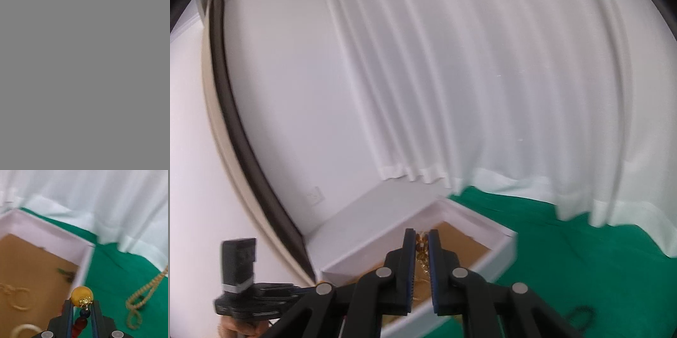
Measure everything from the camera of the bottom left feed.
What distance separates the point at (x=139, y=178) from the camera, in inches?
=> 22.1
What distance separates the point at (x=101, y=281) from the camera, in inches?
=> 21.0
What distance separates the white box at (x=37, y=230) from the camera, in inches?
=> 19.4
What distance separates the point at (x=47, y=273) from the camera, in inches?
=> 18.2
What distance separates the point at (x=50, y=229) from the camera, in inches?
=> 19.1
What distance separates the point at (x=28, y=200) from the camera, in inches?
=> 25.0
